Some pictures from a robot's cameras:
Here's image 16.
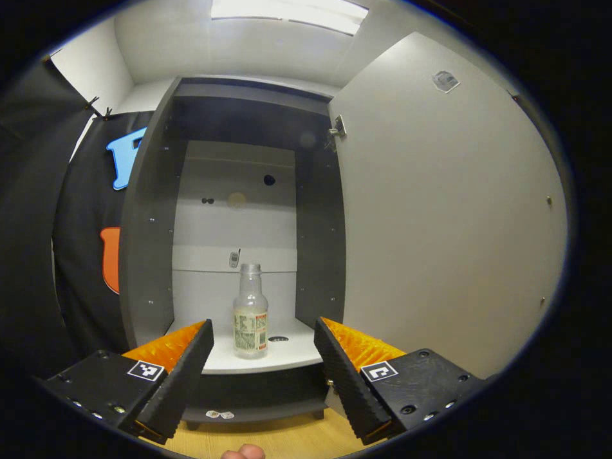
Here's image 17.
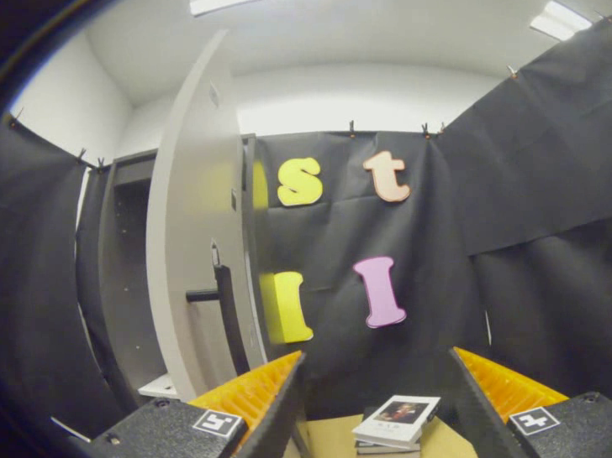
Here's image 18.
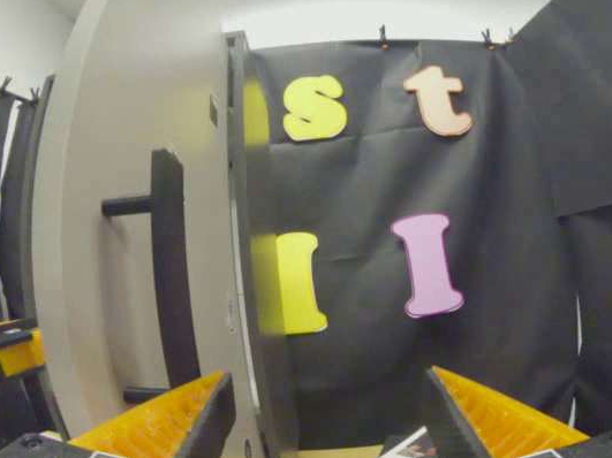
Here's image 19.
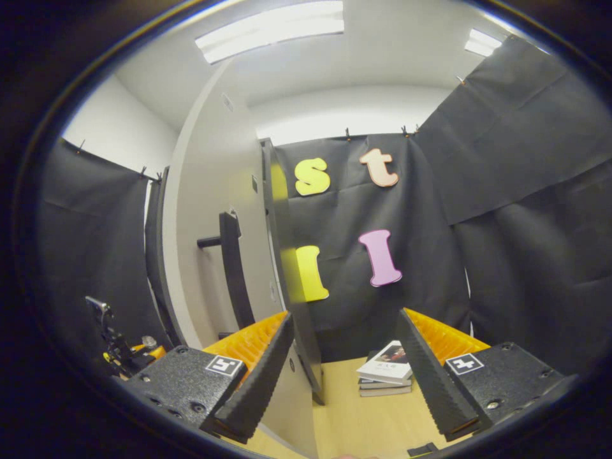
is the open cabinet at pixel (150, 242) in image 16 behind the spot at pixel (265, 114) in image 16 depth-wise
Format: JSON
{"value": false}
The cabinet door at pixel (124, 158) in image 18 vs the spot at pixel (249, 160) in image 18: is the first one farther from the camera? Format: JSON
{"value": false}
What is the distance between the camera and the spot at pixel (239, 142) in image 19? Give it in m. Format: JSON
{"value_m": 0.354}
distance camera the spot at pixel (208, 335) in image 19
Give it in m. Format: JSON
{"value_m": 0.137}
